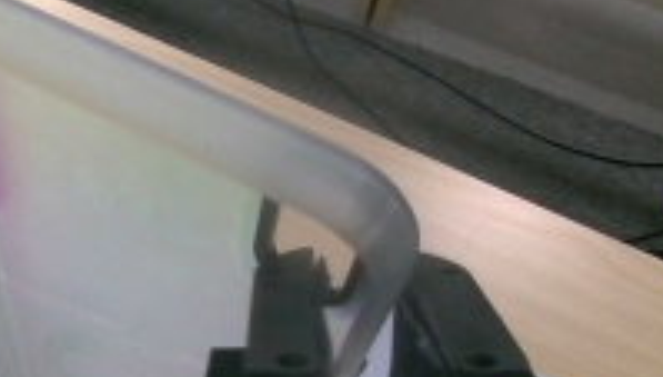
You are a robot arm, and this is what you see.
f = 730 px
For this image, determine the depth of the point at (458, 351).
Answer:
Along the camera's viewing axis, the point at (458, 351) is 3.0 in out.
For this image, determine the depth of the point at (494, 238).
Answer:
Along the camera's viewing axis, the point at (494, 238) is 12.5 in out.
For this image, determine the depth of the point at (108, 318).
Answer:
Along the camera's viewing axis, the point at (108, 318) is 4.9 in out.
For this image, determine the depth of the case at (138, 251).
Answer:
Along the camera's viewing axis, the case at (138, 251) is 3.8 in out.
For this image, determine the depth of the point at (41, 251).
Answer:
Along the camera's viewing axis, the point at (41, 251) is 4.3 in out.
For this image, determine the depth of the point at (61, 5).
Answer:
Along the camera's viewing axis, the point at (61, 5) is 14.1 in out.
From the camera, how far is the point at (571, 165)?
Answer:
Looking through the camera, the point at (571, 165) is about 56.8 in away.
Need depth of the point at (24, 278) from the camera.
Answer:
The point at (24, 278) sits 4.8 in from the camera.
